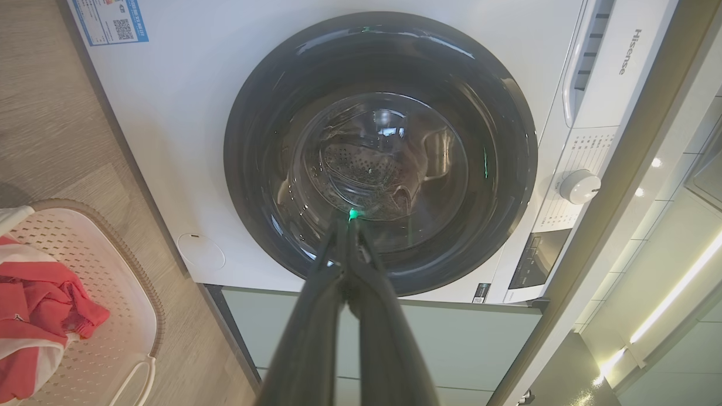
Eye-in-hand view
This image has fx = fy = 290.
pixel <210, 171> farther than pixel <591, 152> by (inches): 3.6
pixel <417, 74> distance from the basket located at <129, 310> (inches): 21.5
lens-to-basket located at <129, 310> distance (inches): 16.9
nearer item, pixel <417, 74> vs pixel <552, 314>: pixel <417, 74>
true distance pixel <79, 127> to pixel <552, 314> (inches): 38.2
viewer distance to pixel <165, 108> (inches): 17.5
